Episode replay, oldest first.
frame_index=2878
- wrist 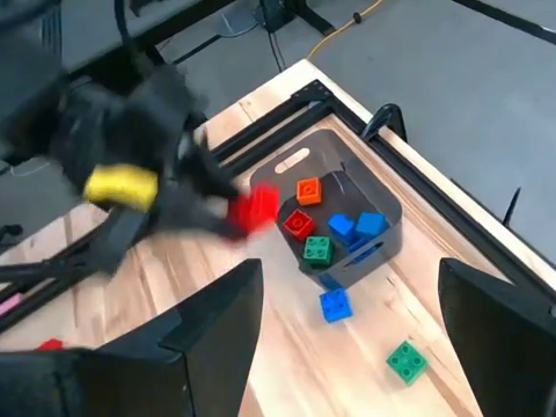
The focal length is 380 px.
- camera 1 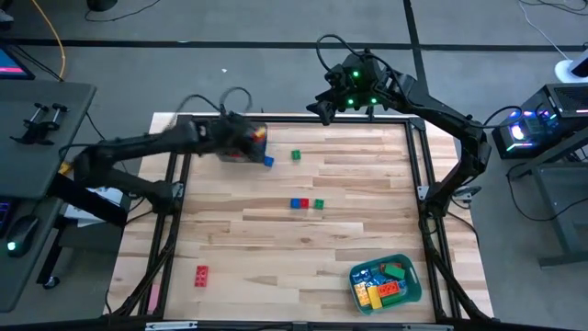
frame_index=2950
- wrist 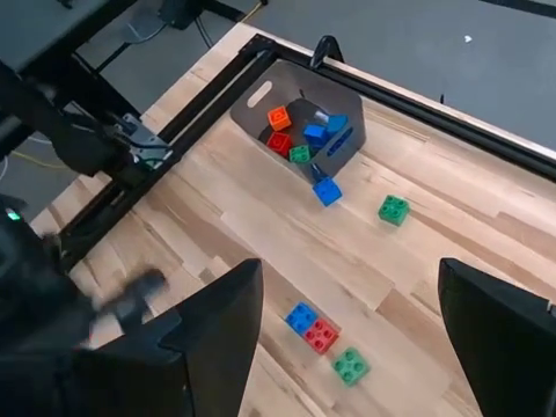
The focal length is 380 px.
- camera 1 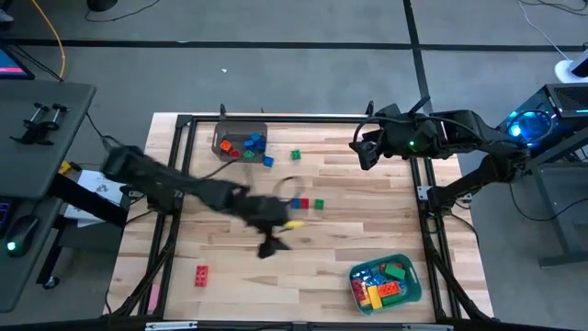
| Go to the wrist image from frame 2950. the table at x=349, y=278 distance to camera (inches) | 19.8 |
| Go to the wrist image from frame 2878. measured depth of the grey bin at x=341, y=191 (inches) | 21.7 |
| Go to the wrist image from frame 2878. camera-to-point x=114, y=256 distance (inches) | 9.7 |
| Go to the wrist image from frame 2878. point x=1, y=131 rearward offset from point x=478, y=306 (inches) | 5.7 |
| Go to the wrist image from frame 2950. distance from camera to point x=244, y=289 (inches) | 3.4 |
